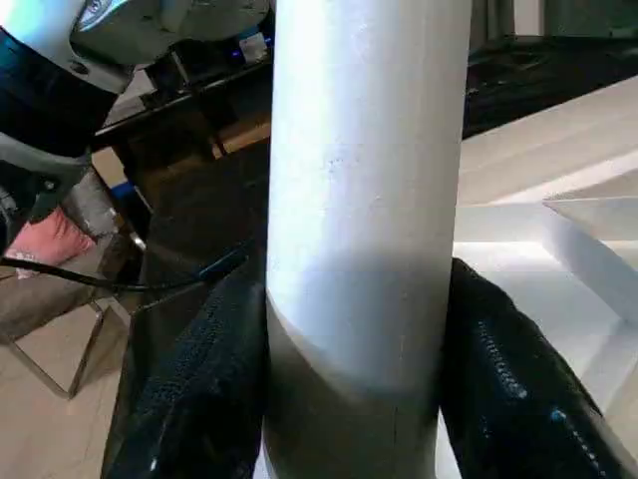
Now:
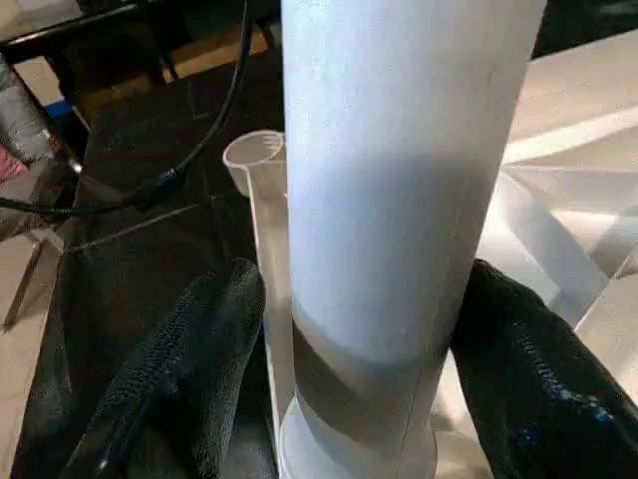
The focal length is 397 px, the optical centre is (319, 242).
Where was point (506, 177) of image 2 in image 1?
[546, 211]
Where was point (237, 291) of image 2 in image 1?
on the gripper
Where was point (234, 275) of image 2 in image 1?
on the gripper
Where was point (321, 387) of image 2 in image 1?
on the gripper
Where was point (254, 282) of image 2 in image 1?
on the gripper
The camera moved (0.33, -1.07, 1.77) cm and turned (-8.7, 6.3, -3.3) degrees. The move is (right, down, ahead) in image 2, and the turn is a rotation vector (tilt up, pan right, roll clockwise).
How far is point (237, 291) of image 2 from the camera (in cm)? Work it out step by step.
In image 1: it moves with the camera, so can't triangulate
Depth by eye ≈ 8.1 cm
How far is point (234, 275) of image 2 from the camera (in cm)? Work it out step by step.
In image 1: it moves with the camera, so can't triangulate
Depth by eye ≈ 8.3 cm
